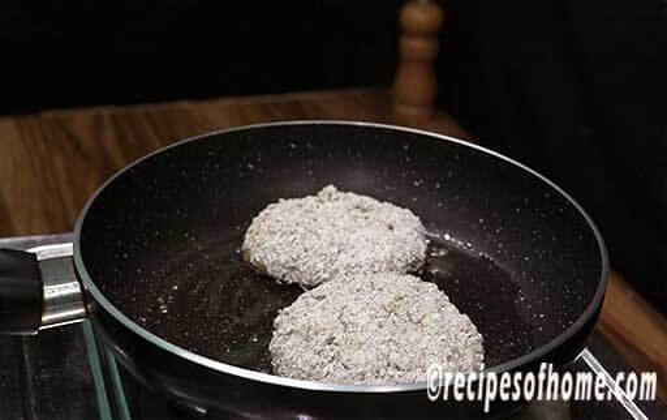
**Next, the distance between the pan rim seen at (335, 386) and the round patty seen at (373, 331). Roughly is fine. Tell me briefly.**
Estimated: 9 centimetres.

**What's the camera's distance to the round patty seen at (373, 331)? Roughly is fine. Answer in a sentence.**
Its depth is about 57 centimetres.

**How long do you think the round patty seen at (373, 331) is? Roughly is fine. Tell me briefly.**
Around 10 centimetres, longest side.

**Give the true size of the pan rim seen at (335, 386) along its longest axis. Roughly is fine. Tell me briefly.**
Looks like 23 centimetres.

